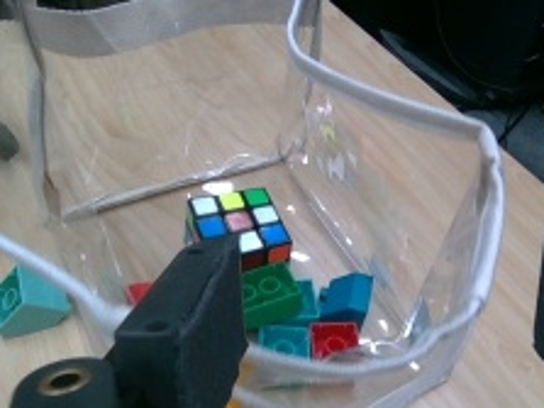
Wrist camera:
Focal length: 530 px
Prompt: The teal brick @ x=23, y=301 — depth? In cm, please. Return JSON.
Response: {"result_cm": 33.1}

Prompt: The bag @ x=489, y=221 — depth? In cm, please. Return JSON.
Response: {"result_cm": 18.2}

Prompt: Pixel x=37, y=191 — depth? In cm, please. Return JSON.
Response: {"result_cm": 38.2}

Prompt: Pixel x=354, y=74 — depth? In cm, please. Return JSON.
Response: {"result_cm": 60.6}

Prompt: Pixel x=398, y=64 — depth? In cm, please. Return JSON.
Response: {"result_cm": 63.3}

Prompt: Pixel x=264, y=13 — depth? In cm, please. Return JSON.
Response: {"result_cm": 36.2}

